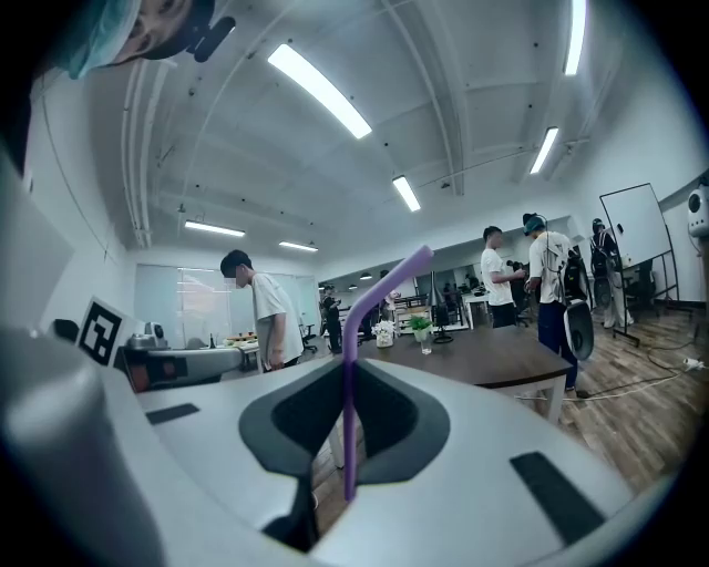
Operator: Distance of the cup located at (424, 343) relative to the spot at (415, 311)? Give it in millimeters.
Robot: 2890 millimeters.
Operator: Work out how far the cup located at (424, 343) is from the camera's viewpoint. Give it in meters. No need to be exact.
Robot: 0.92 meters.
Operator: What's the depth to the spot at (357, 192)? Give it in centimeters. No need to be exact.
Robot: 370 centimeters.
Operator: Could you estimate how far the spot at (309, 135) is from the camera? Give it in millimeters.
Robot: 2118 millimeters.
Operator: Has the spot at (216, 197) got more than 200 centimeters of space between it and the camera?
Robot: Yes.
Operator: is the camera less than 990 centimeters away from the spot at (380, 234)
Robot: Yes.
